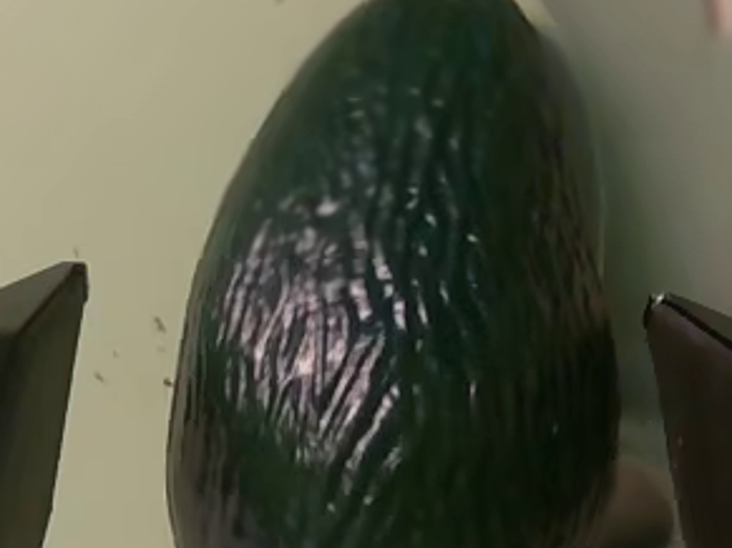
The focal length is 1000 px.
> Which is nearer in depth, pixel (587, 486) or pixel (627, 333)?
pixel (587, 486)
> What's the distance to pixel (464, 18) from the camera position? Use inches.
4.3
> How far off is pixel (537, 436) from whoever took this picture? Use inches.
3.8
